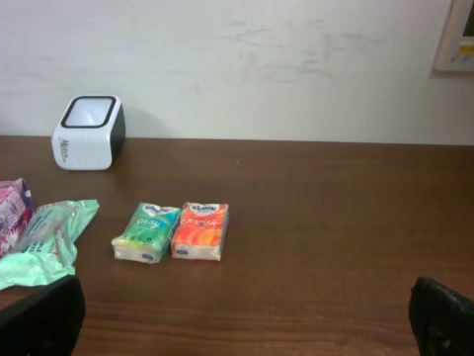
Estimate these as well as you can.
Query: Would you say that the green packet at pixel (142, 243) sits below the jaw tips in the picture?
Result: No.
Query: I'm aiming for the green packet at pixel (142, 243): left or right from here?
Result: The green packet at pixel (142, 243)? left.
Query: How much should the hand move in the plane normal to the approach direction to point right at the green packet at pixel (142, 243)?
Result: You'd move 10 cm left and 12 cm down.
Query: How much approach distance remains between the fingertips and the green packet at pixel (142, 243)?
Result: The green packet at pixel (142, 243): 19 cm.
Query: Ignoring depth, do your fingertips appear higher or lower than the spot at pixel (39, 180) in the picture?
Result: The fingertips are lower in the picture.
